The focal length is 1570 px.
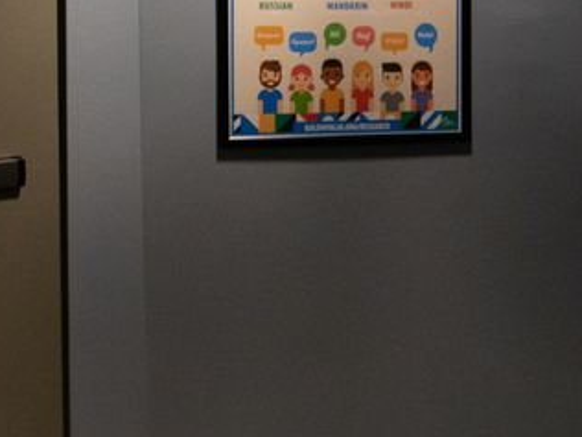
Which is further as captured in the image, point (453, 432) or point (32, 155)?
point (453, 432)

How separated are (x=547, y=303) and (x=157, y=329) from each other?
995 mm

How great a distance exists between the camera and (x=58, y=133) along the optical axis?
3.33 metres

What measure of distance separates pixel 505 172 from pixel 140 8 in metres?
0.99

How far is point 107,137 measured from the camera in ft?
11.6

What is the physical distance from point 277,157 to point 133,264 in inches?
16.7

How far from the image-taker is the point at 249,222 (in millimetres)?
3749

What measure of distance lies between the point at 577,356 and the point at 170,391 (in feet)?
3.45

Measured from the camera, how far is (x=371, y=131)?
12.4 feet

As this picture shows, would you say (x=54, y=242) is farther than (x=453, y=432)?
No

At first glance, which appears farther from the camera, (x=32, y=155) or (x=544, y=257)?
(x=544, y=257)

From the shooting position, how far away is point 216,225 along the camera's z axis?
12.2 feet

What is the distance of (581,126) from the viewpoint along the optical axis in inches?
155

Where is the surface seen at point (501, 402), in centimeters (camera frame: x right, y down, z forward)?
(54, 47, 397)

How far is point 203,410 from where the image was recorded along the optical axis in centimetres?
377

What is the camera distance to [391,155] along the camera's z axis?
12.6ft

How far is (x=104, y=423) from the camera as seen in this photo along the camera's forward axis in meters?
3.61

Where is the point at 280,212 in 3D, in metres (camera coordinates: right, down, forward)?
(-0.02, -0.01, 3.77)

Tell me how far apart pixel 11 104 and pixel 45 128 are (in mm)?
103

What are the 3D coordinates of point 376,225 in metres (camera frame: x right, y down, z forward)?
(0.21, 0.02, 3.83)

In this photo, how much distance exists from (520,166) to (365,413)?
28.5 inches
